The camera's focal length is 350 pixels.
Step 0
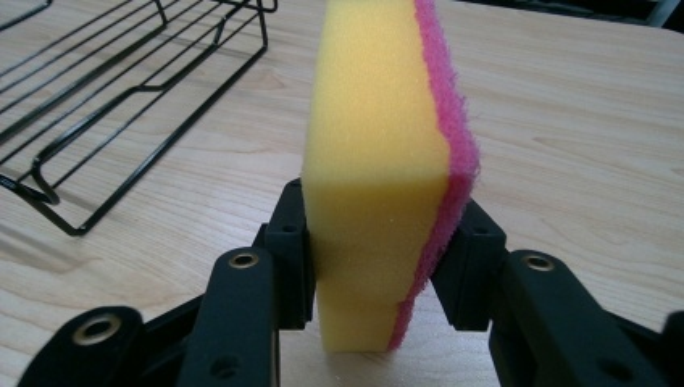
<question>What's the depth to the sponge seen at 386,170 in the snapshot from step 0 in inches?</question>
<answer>I'd say 2.5in.</answer>
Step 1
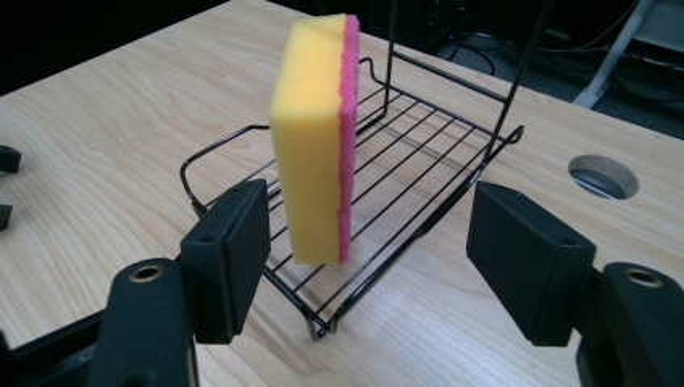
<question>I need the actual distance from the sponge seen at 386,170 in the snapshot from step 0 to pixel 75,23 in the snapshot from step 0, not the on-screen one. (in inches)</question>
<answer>They're about 15.7in apart.</answer>
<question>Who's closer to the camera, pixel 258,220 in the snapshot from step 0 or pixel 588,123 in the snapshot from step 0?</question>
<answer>It looks like pixel 258,220 in the snapshot from step 0 is nearer.</answer>
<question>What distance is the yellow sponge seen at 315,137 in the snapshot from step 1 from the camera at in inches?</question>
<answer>Roughly 4.8in.</answer>
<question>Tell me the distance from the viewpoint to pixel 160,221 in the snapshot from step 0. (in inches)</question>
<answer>About 7.4in from the camera.</answer>
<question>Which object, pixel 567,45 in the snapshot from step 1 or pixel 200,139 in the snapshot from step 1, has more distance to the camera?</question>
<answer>Pixel 567,45 in the snapshot from step 1 lies farther out.</answer>
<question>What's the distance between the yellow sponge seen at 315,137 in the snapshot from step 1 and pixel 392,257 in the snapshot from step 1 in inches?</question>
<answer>That's roughly 5.3in.</answer>
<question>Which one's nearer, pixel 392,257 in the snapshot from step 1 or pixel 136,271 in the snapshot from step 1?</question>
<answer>Pretty sure it's pixel 136,271 in the snapshot from step 1.</answer>
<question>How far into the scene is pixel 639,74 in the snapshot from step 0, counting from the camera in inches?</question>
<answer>It's roughly 10.3in from the lens.</answer>
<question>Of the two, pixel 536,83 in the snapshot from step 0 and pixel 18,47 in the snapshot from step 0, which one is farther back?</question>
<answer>Pixel 18,47 in the snapshot from step 0 is the more distant one.</answer>
